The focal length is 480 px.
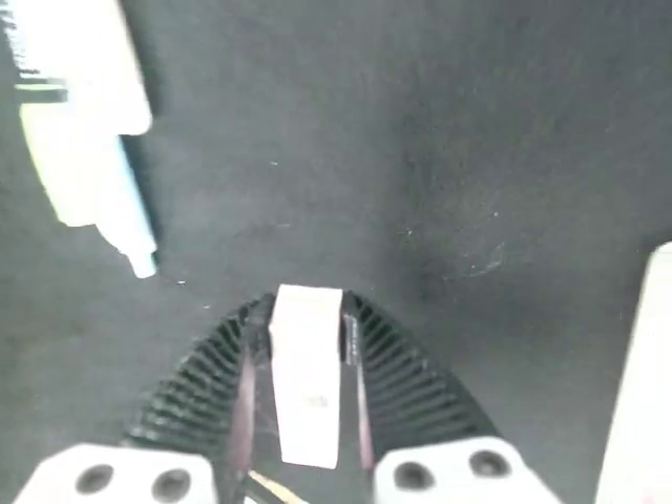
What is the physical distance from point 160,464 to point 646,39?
16.4cm

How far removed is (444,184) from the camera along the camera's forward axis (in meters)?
0.161

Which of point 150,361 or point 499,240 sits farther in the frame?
point 150,361

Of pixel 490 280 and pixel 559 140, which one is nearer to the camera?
pixel 559 140

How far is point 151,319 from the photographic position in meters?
0.193

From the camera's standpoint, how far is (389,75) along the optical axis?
0.146 meters

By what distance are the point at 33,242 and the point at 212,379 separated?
0.406 ft

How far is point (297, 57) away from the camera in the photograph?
144mm

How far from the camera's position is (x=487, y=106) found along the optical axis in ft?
0.487

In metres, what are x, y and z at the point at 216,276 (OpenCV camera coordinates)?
(-0.043, 0.012, 0.182)

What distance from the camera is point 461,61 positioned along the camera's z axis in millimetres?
143

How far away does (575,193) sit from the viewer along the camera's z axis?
16.0 cm

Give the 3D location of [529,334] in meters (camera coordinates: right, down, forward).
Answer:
(0.078, 0.034, 0.187)

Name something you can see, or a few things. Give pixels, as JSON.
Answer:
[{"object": "white eraser", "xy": [307, 398]}]

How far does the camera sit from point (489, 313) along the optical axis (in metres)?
0.184

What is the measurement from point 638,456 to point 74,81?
26.3 centimetres

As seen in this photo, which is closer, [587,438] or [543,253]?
[543,253]

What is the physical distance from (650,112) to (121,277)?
191 millimetres
